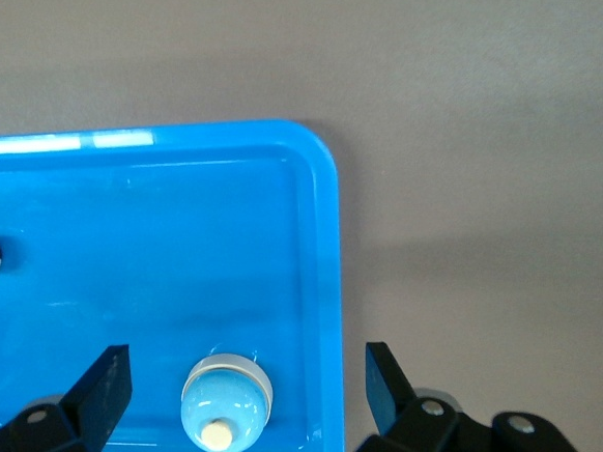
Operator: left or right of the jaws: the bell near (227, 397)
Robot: left
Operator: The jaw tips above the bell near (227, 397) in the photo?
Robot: yes
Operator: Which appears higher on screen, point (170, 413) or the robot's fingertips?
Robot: the robot's fingertips
